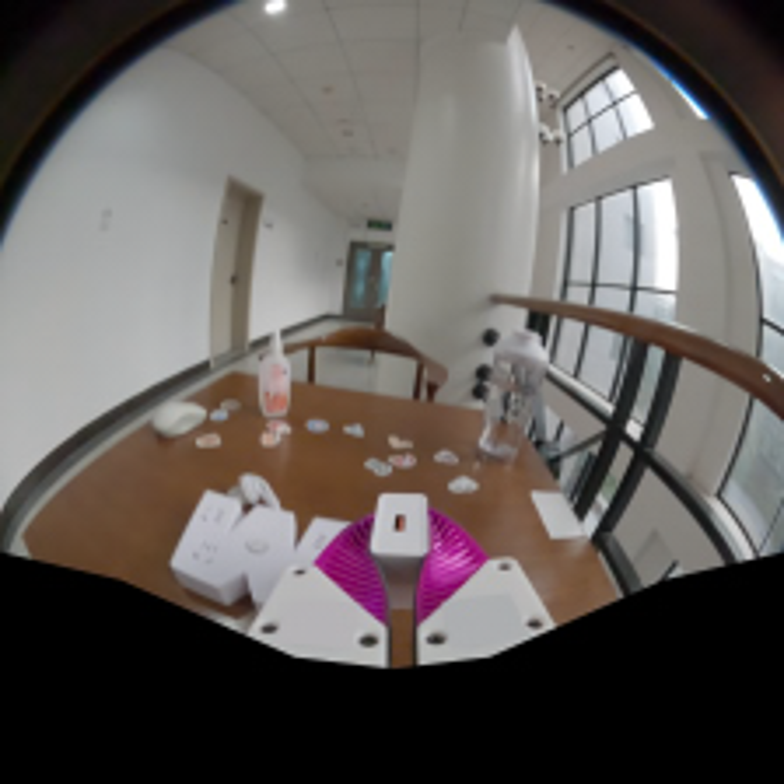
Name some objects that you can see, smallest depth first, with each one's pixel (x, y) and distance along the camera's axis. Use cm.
1. white box: [498, 607], 6.8 cm
2. white cable: [253, 488], 29.0 cm
3. white paper card: [554, 512], 35.1 cm
4. white computer mouse: [173, 418], 38.4 cm
5. small sticker: [463, 484], 40.3 cm
6. clear plastic bottle: [519, 362], 40.9 cm
7. small sticker: [404, 460], 44.8 cm
8. clear glue bottle: [274, 369], 47.9 cm
9. wooden chair: [432, 376], 94.3 cm

